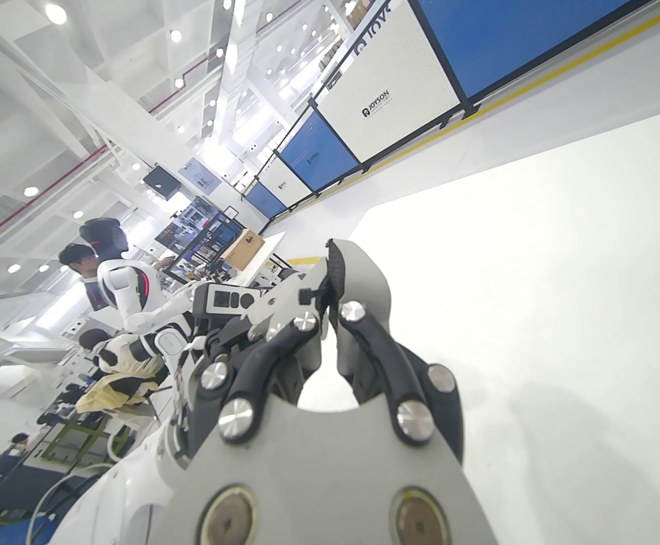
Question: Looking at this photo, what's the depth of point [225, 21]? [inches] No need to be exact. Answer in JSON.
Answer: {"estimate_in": 147}

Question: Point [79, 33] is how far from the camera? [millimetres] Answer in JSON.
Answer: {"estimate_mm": 2492}

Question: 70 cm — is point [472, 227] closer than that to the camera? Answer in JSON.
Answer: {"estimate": true}

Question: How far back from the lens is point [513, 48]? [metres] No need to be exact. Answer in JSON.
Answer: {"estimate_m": 1.67}

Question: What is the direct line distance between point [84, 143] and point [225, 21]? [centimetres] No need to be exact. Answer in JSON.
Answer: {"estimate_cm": 291}

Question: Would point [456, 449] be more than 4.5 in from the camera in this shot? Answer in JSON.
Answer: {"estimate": false}

